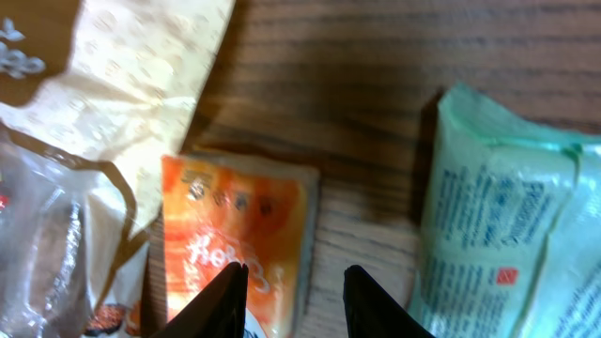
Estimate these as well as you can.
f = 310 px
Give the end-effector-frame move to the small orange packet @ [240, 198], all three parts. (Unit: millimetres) Left 18 mm, up 22 mm, forward 12 mm.
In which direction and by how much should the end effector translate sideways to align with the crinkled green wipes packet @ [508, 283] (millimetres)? Right 59 mm.
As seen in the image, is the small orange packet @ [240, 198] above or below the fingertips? Above.
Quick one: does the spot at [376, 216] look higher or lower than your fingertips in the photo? Higher.
